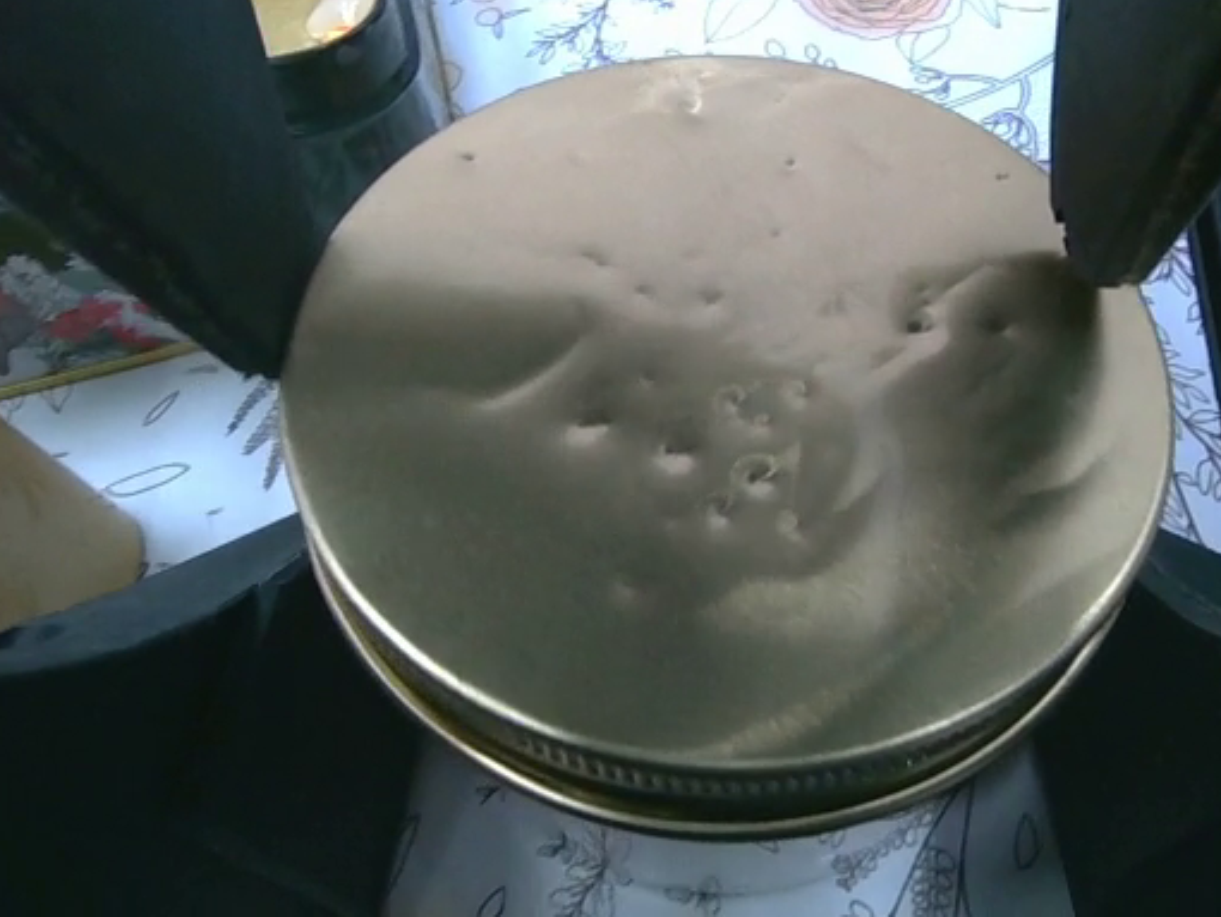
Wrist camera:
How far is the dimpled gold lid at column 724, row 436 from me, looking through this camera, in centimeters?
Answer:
I'd say 8.1 cm.
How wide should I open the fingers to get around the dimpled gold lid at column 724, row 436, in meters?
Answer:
That'd be about 0.078 m.
